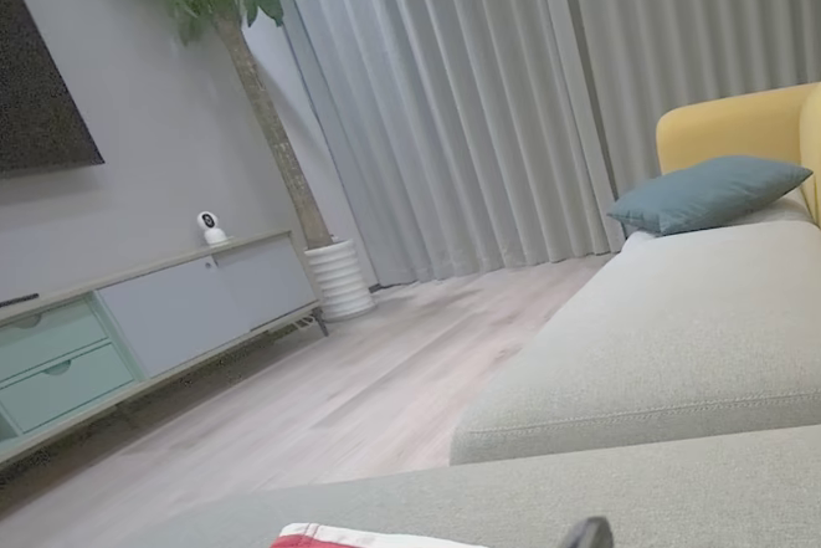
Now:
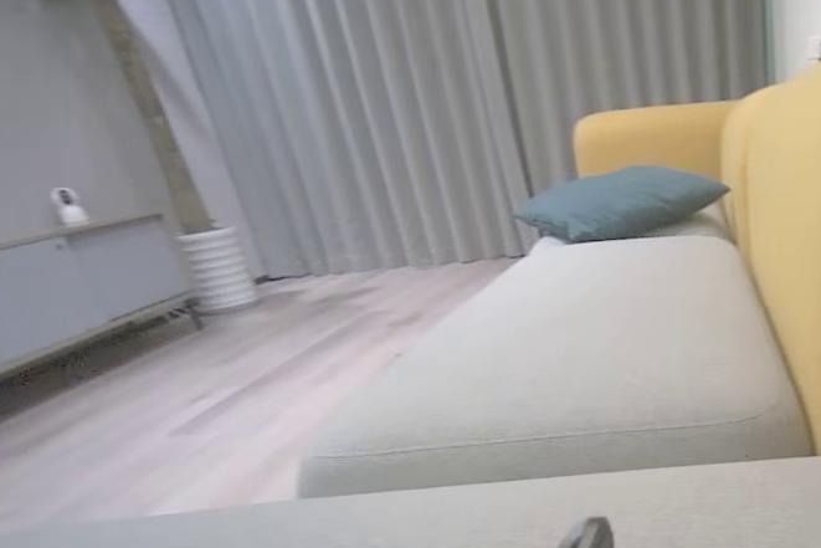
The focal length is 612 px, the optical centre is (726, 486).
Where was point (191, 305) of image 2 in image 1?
[317, 313]
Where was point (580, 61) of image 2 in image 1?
[659, 59]
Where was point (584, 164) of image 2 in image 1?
[667, 160]
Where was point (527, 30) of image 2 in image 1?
[608, 33]
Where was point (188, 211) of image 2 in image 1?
[311, 228]
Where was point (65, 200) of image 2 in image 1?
[208, 223]
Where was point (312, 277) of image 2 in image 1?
[419, 283]
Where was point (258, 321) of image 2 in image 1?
[377, 325]
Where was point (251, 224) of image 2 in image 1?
[364, 237]
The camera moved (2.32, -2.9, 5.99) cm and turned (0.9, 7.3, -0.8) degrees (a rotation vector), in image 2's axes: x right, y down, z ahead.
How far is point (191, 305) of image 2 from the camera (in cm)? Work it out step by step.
Match in image 1: (317, 313)
Lens distortion: too large to triangulate
Depth ≈ 262.3 cm
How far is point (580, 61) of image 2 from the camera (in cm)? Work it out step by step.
Match in image 1: (659, 59)
Lens distortion: small
Without the rotation = (659, 59) rotated by (-0.9, -7.3, 0.8) degrees = (586, 63)
Disparity in x = 586 - 580 = 6 px, too small to triangulate
Depth ≈ 312.2 cm
